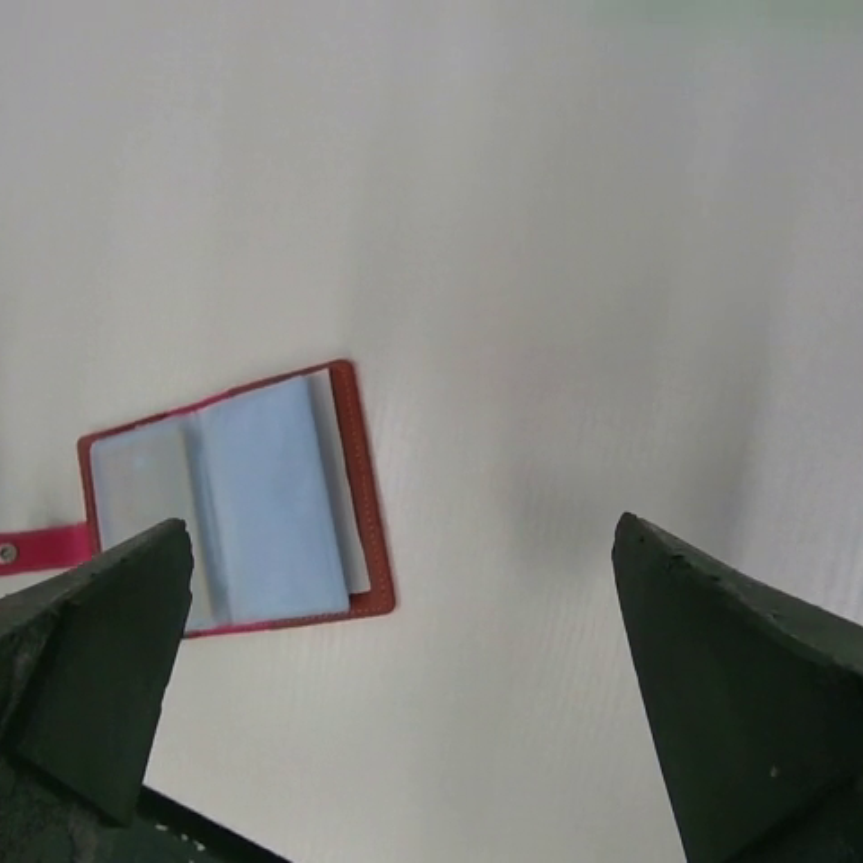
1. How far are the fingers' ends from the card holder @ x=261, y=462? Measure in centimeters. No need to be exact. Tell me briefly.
16 cm in a straight line.
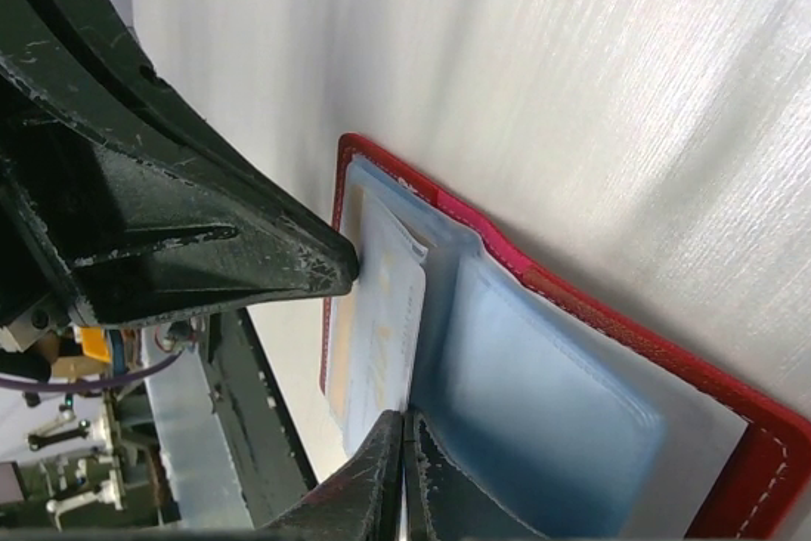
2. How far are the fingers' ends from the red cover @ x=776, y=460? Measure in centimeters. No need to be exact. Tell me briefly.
9 cm in a straight line.
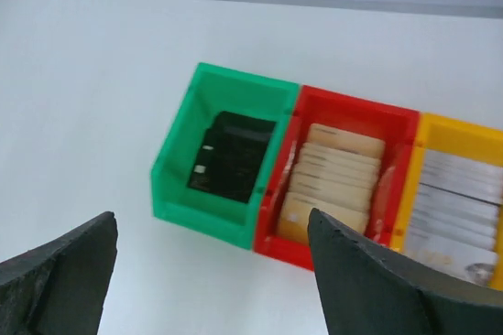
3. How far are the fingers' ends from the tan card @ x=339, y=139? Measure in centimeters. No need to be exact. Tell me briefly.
31 cm in a straight line.
